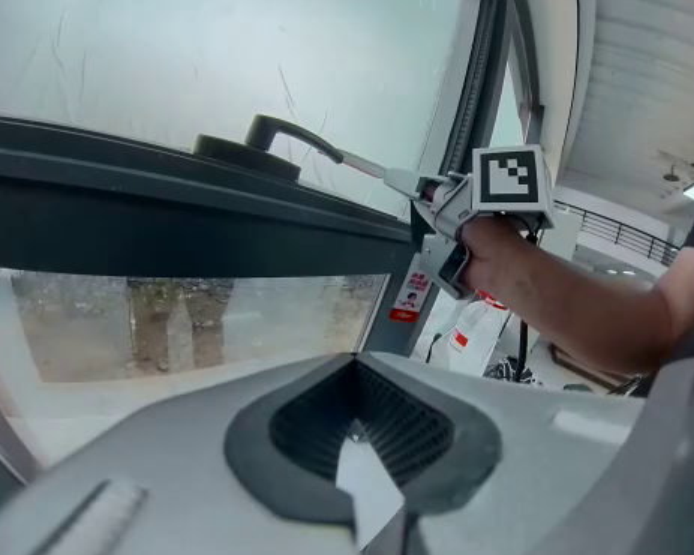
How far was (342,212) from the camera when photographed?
297 mm

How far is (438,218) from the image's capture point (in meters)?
0.227

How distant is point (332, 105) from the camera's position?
0.854ft

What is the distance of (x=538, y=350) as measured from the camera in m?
2.463

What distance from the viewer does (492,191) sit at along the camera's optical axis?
0.592 feet

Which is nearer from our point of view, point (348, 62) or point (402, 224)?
point (348, 62)

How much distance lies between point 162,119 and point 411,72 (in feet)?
1.438

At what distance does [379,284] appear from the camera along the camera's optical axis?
63.2 centimetres

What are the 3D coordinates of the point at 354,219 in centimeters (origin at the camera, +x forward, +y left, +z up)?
(30.7, -1.0, 8.0)

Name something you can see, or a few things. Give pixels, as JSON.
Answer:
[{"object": "squeegee", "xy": [384, 174]}, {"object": "window handle", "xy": [264, 134]}]

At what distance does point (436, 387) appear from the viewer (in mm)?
75

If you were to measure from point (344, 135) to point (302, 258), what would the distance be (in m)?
0.199

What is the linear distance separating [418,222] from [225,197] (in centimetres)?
23.5

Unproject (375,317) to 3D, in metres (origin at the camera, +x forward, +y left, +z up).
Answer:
(0.645, -0.080, -0.114)

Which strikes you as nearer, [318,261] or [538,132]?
[318,261]

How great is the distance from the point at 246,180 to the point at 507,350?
310.8cm

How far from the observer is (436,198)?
0.227 meters

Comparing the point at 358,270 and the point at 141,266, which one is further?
the point at 358,270
